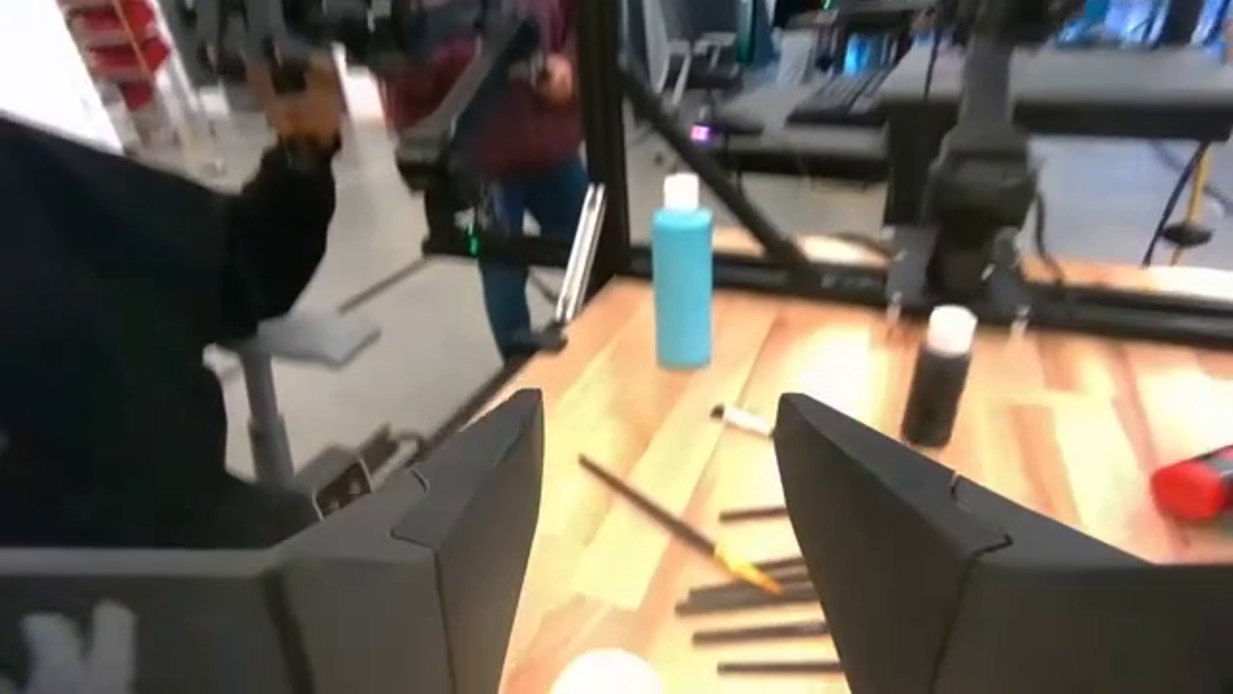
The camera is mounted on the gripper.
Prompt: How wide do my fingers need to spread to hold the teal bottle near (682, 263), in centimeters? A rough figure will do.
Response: 5 cm

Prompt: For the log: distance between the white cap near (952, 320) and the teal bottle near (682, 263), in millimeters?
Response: 197 mm

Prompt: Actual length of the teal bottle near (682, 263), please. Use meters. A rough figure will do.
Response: 0.17 m

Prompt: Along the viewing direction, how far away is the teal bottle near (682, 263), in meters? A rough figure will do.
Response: 0.50 m

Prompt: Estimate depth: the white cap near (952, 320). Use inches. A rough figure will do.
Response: 16 in

